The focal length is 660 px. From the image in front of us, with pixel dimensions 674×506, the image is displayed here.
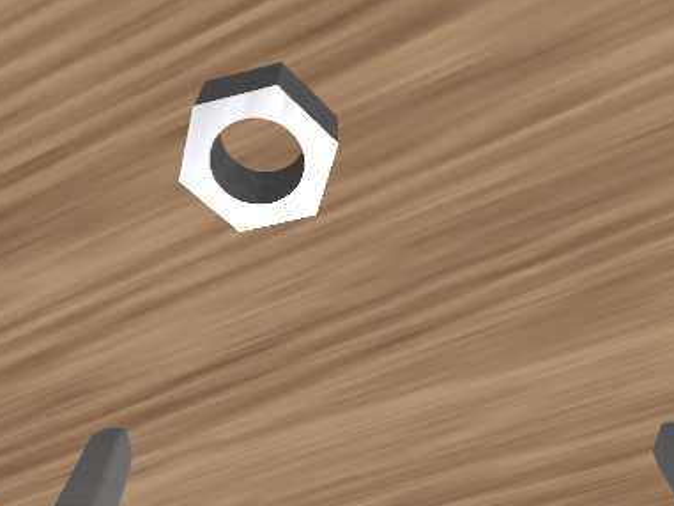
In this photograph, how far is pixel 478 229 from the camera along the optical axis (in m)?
0.087

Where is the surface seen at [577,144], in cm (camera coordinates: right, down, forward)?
(2.9, -1.3, 8.1)

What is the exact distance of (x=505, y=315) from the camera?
0.095 meters

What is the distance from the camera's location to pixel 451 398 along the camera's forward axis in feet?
0.340

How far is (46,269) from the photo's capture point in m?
0.089

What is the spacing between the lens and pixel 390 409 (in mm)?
105

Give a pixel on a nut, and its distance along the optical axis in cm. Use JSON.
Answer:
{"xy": [248, 186], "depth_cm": 7.8}

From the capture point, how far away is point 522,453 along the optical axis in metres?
0.110

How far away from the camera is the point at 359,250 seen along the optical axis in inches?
3.48

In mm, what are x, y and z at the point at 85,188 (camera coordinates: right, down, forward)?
(-32, -8, 83)

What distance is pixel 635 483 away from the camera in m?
0.115
